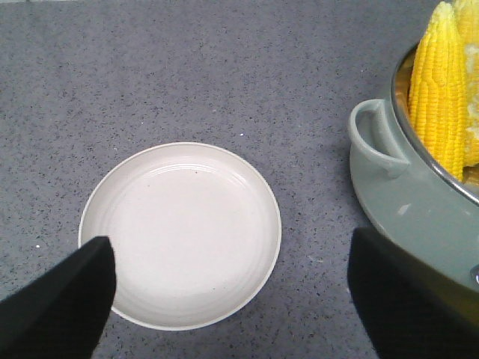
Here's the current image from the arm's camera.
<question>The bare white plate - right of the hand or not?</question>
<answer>Nope.</answer>
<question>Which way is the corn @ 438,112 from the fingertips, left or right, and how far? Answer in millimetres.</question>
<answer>right: 180</answer>
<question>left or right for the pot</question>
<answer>right</answer>
